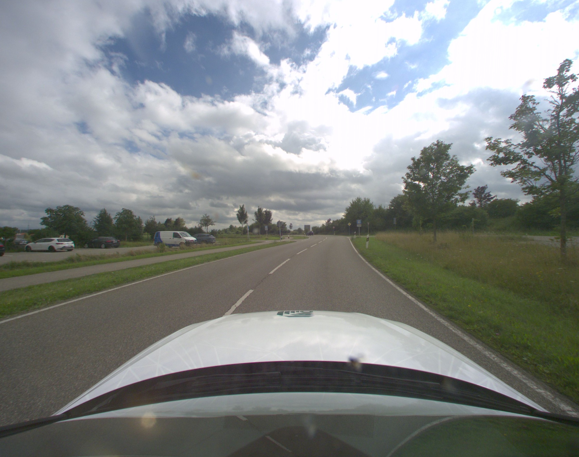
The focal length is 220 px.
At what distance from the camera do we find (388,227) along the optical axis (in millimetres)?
49380

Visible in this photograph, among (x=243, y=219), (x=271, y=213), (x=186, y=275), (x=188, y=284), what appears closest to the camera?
(x=188, y=284)

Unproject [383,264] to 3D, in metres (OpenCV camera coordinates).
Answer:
(3.75, 1.44, 8.78)

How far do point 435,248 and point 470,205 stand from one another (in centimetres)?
3878

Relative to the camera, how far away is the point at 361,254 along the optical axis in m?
12.8

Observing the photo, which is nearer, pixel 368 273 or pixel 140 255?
pixel 368 273

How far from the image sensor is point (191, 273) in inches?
307

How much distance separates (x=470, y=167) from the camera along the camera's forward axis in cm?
1406

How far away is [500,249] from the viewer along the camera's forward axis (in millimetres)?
10875

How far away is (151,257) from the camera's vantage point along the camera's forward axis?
51.0 ft

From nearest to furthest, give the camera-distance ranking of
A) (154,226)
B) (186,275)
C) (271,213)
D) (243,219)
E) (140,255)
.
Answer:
(186,275)
(140,255)
(154,226)
(243,219)
(271,213)

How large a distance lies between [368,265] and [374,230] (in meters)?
43.9

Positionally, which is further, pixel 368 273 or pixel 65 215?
pixel 65 215

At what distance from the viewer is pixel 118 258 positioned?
16.0 meters

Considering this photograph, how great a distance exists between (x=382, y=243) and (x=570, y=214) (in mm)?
23856

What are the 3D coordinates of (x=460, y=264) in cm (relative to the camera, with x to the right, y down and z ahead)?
(663, 138, 845)

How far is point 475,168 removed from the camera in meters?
13.8

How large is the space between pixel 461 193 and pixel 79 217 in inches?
1604

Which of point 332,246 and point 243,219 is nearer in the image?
point 332,246

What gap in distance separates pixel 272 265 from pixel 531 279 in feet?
26.1

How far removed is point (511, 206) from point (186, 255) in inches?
1868

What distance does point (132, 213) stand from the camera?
3255 cm

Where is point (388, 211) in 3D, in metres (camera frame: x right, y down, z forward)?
(22.11, -3.66, 49.06)
